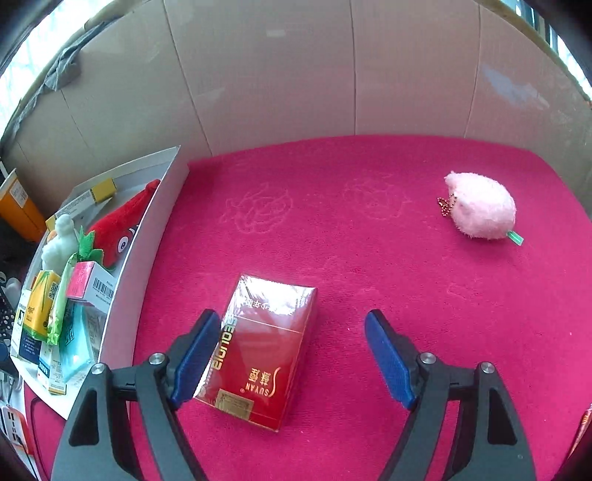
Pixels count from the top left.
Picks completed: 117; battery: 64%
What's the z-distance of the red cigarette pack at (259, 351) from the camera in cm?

about 11.0 centimeters

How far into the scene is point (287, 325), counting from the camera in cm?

about 11.6 centimeters

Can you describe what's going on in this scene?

Two dark gripper fingers with blue pads reach over a bright pink surface, with a red pack lying between them. A fluffy pink item sits off to the right, and a white container on the left is filled with assorted small items. A beige panelled barrier rises behind the surface.

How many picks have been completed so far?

117 picks

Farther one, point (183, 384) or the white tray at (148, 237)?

the white tray at (148, 237)

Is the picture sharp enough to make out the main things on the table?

Yes, the main objects are reasonably clear and the scene is brightly lit.

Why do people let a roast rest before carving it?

Resting helps the meat hold on to its juices, so less runs out when it is sliced.

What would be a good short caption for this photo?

Robot gripper above a red pack

